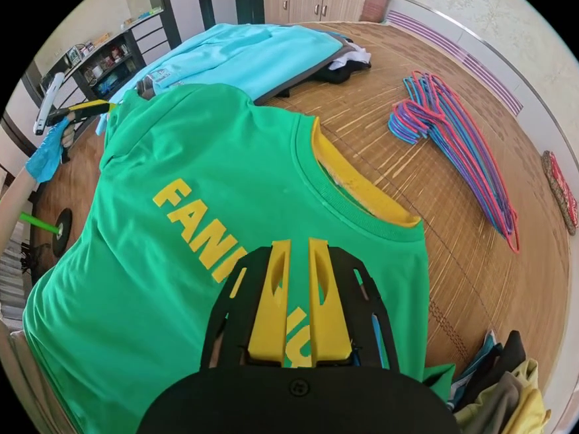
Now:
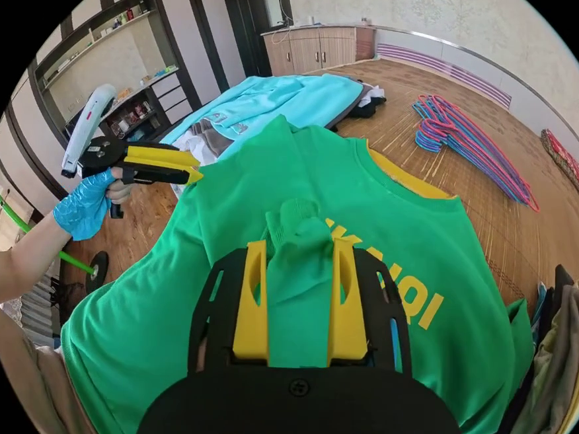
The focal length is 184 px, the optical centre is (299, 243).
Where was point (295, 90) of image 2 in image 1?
[258, 41]
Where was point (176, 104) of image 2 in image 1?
[155, 46]
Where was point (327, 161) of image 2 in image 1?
[249, 143]
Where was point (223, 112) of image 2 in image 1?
[168, 68]
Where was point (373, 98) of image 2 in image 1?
[350, 61]
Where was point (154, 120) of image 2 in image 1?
[130, 63]
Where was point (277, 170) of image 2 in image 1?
[184, 155]
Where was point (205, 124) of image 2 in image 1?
[147, 83]
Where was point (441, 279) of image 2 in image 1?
hidden
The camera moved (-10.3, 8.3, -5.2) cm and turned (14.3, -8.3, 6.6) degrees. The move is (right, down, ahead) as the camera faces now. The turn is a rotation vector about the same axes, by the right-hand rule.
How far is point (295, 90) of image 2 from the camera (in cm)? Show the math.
Same point in image 1: (258, 41)
Lens distortion: too large to triangulate
Depth ~ 52.7 cm
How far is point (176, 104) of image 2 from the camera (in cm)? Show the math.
Same point in image 1: (155, 46)
Lens distortion: too large to triangulate
Depth ~ 188.3 cm
